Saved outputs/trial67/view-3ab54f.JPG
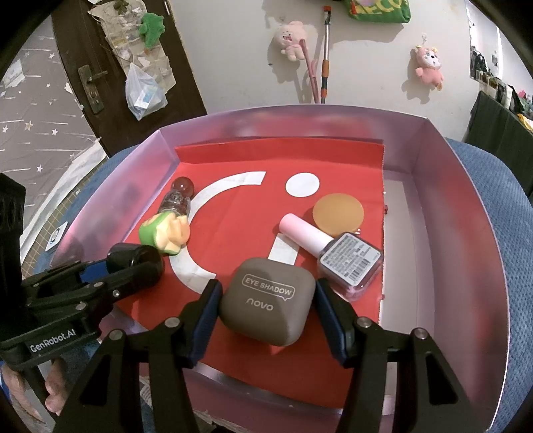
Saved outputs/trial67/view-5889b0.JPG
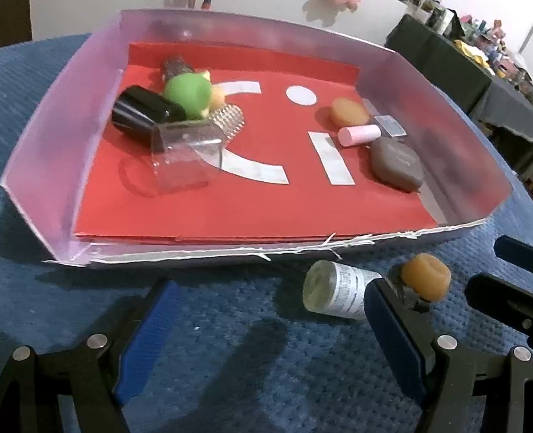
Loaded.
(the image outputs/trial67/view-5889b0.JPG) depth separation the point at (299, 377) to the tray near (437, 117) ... 12 cm
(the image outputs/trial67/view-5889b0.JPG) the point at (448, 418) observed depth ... 4 cm
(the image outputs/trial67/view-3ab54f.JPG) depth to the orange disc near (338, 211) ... 14 cm
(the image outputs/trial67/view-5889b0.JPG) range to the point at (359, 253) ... 18 cm
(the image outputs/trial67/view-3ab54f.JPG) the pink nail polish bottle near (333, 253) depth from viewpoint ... 12 cm
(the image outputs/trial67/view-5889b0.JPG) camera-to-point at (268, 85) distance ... 27 cm
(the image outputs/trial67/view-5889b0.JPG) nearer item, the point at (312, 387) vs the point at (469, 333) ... The point at (312, 387)
